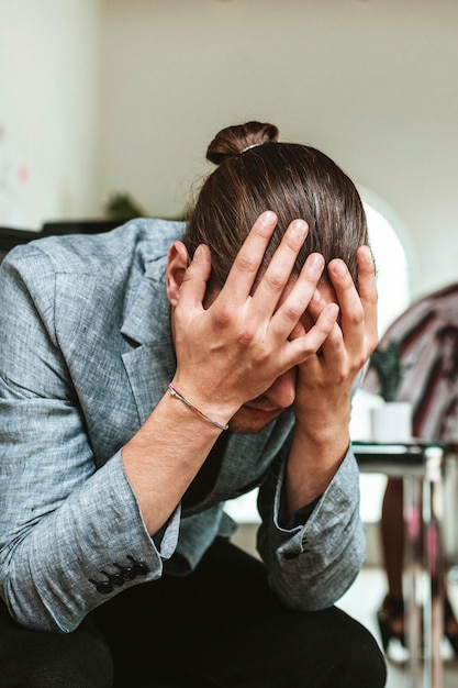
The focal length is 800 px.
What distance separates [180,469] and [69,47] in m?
1.74

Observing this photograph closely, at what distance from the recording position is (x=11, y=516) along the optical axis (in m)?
0.66

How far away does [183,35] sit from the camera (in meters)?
1.00

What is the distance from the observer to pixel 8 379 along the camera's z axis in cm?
70

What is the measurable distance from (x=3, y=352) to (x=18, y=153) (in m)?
1.44

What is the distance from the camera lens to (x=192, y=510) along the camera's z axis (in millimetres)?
801

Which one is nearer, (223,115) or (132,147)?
(223,115)

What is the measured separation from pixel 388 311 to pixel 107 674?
2.63 m

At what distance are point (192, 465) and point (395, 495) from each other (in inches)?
28.2

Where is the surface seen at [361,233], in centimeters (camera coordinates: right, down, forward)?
(11, -9, 67)

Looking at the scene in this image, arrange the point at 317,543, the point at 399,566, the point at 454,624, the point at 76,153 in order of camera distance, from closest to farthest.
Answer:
the point at 317,543 < the point at 399,566 < the point at 454,624 < the point at 76,153

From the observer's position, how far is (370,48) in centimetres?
75

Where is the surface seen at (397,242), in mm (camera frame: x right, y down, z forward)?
(740, -448, 3514)

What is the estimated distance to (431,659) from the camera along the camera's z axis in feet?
3.83

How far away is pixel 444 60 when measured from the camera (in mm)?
721

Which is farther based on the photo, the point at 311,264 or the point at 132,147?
the point at 132,147

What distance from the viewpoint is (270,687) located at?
0.70 m

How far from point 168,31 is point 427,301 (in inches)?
38.2

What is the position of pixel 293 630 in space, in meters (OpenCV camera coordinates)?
(0.06, 0.26, 0.73)

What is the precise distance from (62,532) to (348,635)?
276 millimetres

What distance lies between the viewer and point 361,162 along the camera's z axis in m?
1.11

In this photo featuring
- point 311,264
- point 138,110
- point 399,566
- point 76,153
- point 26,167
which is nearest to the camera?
point 311,264

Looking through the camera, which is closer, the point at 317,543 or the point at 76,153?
the point at 317,543
